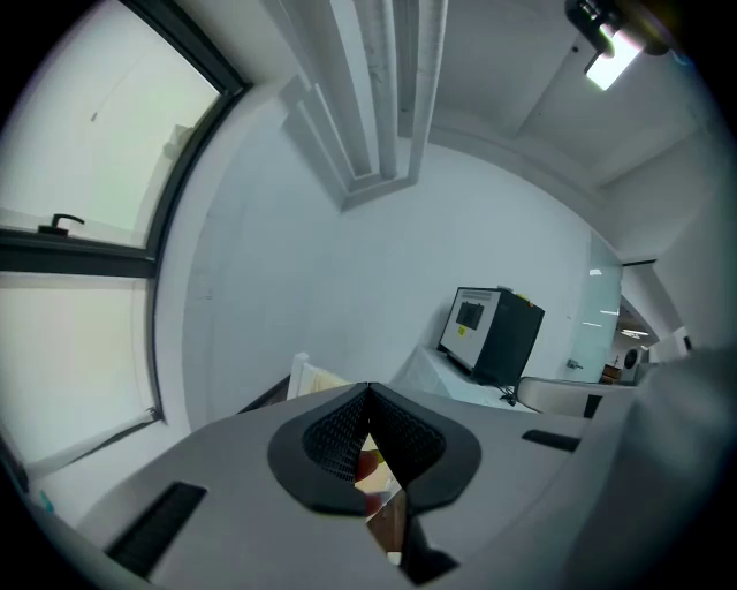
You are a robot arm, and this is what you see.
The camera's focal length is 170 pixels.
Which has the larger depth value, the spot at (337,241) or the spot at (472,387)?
the spot at (337,241)
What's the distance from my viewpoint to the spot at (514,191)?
115 centimetres
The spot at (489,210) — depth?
119 centimetres
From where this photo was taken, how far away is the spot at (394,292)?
133 centimetres
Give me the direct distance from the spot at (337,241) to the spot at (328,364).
104 centimetres
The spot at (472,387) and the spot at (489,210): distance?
138 centimetres
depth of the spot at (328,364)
140 centimetres
